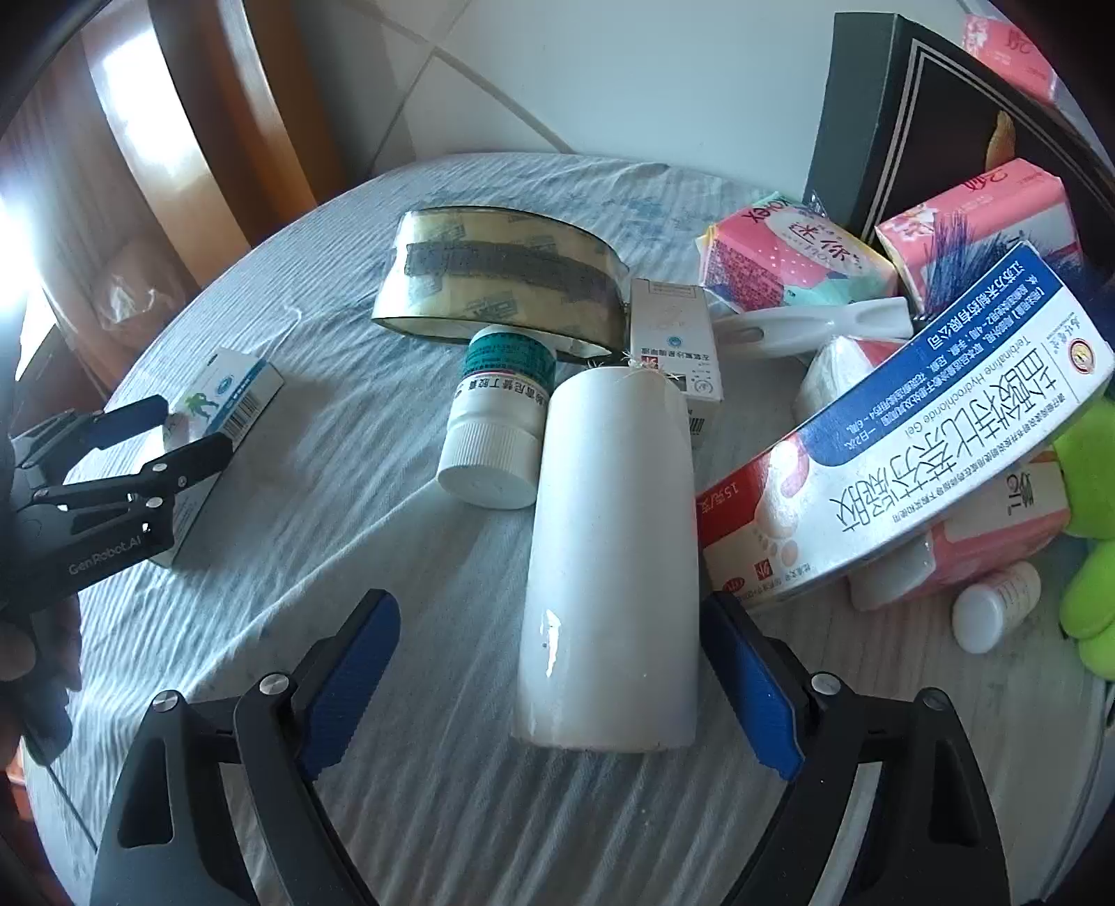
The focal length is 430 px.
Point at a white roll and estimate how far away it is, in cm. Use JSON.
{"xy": [610, 550], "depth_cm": 9.7}
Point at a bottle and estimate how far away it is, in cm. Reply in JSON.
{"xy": [495, 424], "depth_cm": 12.8}
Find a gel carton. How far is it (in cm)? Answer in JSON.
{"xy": [900, 453], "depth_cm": 7.4}
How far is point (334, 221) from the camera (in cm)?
29.5
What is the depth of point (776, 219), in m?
0.15
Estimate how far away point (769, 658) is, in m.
0.08
